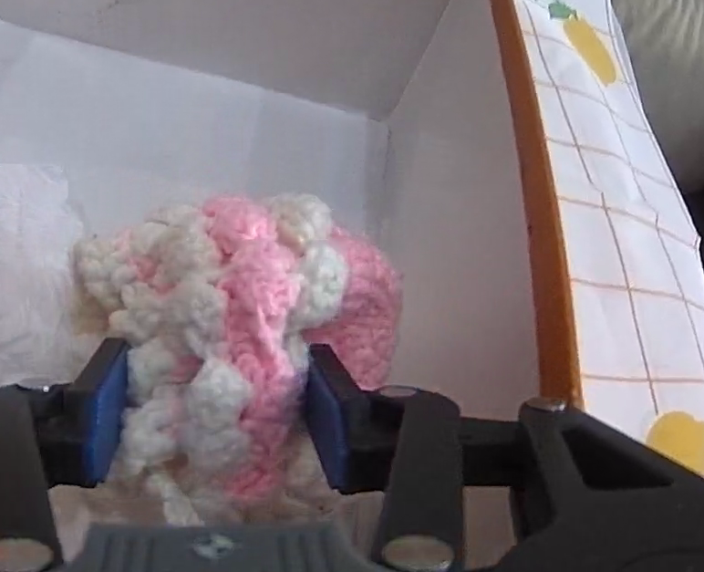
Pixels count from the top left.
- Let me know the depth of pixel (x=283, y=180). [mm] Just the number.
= 287
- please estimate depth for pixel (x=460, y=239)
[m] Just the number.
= 0.207
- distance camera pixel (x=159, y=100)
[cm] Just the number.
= 28.5
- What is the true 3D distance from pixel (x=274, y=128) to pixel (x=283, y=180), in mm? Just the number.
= 29
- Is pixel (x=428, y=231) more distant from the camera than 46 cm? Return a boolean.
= False
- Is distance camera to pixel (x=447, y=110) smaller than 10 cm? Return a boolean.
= False
